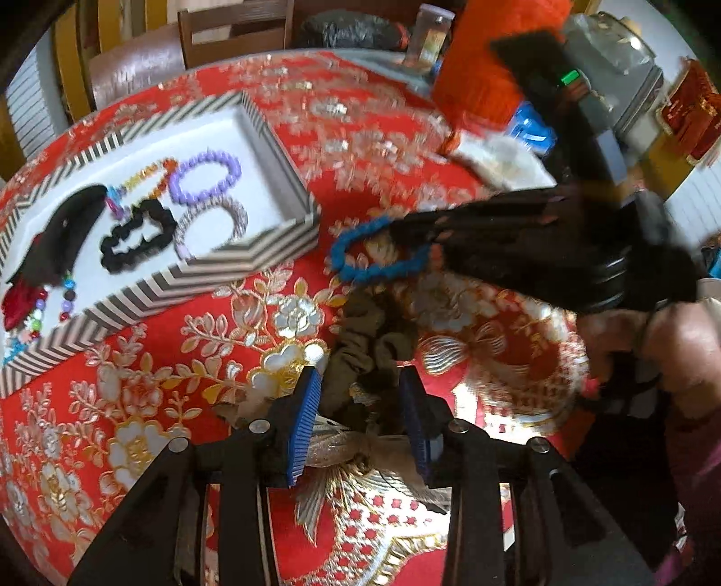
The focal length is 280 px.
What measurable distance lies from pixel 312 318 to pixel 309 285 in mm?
22

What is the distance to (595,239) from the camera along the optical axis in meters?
0.065

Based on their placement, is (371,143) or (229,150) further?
(371,143)

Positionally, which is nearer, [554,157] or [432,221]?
[432,221]

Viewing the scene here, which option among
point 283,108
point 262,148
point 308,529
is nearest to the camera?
point 308,529

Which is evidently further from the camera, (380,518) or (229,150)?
(229,150)

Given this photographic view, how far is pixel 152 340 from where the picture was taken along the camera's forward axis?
132 mm

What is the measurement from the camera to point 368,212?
0.677 feet

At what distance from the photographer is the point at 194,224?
0.559ft

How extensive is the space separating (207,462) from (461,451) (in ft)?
0.240

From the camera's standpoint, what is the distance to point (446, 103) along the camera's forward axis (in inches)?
11.56

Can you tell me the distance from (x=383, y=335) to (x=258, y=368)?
6.9 cm

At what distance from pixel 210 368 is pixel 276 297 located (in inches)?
2.26

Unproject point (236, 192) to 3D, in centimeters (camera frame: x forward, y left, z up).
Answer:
(19.1, 9.8, 8.7)

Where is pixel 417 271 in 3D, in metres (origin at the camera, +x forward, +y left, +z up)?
(0.185, -0.038, 0.021)

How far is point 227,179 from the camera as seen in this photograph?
0.190 meters

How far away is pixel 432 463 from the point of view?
65mm

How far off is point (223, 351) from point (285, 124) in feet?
0.822

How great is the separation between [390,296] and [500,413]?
10.5 centimetres

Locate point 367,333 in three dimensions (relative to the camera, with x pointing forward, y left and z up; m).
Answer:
(0.144, -0.003, -0.016)

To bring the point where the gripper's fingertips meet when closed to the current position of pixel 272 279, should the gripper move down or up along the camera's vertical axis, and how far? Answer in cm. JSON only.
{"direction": "up", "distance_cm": 4.9}

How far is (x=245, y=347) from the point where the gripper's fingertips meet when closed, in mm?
66

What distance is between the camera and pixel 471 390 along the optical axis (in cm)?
15.6

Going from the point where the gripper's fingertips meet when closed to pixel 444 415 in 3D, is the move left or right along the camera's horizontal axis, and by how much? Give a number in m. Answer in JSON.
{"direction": "right", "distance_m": 0.028}

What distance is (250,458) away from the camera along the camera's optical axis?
0.062 metres

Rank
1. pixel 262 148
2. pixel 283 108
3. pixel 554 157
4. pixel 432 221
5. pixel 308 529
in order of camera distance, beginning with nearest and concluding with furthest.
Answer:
pixel 308 529 → pixel 432 221 → pixel 262 148 → pixel 283 108 → pixel 554 157

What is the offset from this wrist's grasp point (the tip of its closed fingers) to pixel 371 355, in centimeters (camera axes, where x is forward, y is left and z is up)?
(1.0, -0.6, 0.8)
